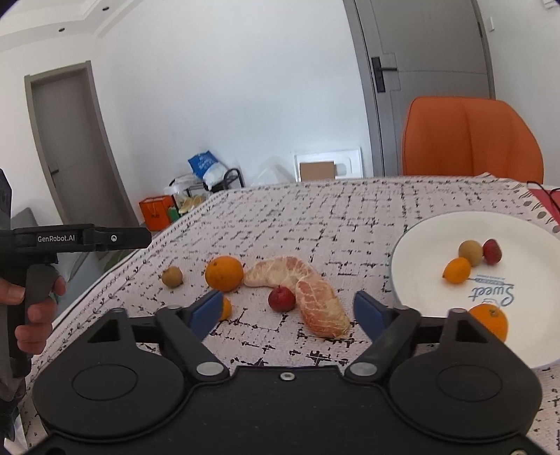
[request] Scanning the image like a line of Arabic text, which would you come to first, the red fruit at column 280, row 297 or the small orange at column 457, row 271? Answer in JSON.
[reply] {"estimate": "the small orange"}
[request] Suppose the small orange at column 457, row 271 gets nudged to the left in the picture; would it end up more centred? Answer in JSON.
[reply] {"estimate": "yes"}
